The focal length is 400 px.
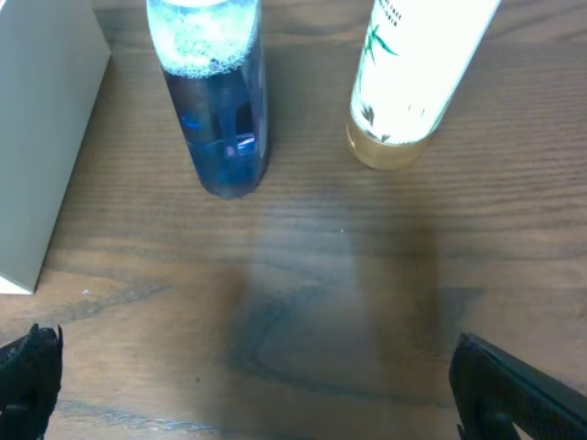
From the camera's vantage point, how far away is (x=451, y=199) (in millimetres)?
232

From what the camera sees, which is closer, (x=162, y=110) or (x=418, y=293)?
(x=418, y=293)

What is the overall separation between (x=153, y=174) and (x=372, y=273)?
0.14m

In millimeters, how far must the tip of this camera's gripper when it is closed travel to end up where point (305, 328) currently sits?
104

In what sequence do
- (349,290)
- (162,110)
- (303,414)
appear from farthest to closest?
(162,110) → (349,290) → (303,414)

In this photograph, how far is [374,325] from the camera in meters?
0.20

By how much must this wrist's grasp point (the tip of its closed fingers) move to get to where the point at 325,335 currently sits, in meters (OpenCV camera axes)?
(0.025, 0.021, 0.100)

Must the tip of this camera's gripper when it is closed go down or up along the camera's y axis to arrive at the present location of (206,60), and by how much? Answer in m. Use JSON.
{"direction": "up", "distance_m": 0.094}

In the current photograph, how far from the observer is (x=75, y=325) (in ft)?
0.62

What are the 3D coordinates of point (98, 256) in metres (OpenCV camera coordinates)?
(-0.107, 0.020, 0.209)

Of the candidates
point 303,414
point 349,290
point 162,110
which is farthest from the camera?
point 162,110

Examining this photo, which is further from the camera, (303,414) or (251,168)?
(251,168)

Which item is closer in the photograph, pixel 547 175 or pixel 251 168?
pixel 251 168

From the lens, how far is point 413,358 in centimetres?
19.1

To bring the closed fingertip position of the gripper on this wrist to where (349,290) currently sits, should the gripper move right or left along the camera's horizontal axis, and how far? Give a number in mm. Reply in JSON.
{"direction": "right", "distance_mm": 37}

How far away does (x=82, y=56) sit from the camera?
0.797 ft

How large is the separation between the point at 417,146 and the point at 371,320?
0.10 metres

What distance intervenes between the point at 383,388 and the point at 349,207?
9.5cm

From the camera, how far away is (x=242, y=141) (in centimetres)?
18.8

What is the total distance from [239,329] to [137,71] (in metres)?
0.20

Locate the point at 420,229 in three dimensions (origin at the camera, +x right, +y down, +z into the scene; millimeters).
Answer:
(68, 5, 223)

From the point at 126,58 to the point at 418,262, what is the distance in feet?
0.81

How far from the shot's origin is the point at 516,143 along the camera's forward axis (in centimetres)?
25.2

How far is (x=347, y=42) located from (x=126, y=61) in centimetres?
16.3

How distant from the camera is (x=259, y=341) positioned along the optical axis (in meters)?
0.19

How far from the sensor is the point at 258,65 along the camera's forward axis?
0.556 ft

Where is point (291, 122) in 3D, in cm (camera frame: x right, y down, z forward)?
(-0.2, -6.2, 25.6)
